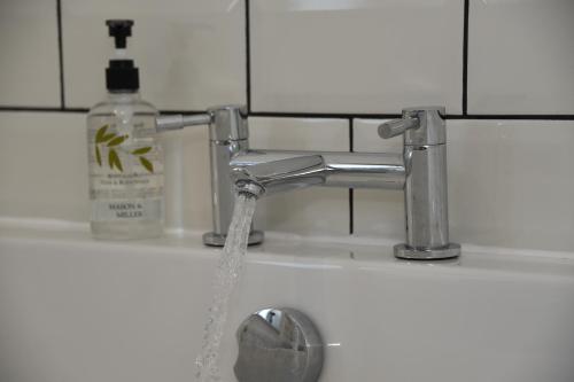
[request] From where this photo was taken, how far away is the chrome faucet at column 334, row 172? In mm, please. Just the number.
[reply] 1118
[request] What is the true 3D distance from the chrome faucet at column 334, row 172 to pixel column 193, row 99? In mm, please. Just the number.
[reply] 182
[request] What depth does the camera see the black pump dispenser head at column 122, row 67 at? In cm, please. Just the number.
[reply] 119.1
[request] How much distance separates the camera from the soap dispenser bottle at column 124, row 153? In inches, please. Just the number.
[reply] 47.3
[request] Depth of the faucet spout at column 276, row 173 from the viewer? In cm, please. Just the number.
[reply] 109.2
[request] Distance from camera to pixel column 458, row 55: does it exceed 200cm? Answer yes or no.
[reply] no
